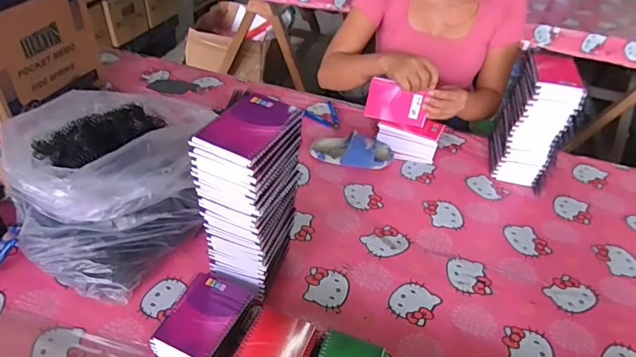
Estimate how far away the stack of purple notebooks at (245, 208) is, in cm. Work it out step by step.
Edges: (273, 98), (258, 295)
Physical size across the line of sight ≈ 29.0 cm
Size in pixels = √((273 - 258)² + (295 - 98)²) = 198 px
Focal length ≈ 450 px
Depth = focal length · physical size / size in pixels = 450 · 29.0 / 198 = 65.9 cm
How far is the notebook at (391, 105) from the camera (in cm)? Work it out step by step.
Edges: (365, 101), (426, 114)
Physical size across the line of sight ≈ 13.8 cm
Size in pixels = √((426 - 365)² + (114 - 101)²) = 62 px
Depth = focal length · physical size / size in pixels = 450 · 13.8 / 62 = 100.2 cm
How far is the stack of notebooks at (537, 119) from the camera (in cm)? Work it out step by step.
Edges: (565, 56), (512, 184)
Physical size across the line of sight ≈ 29.1 cm
Size in pixels = √((565 - 512)² + (184 - 56)²) = 139 px
Depth = focal length · physical size / size in pixels = 450 · 29.1 / 139 = 94.2 cm
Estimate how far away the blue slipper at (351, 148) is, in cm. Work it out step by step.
Edges: (311, 143), (394, 154)
Physical size across the line of sight ≈ 18.4 cm
Size in pixels = √((394 - 311)² + (154 - 143)²) = 84 px
Depth = focal length · physical size / size in pixels = 450 · 18.4 / 84 = 98.6 cm
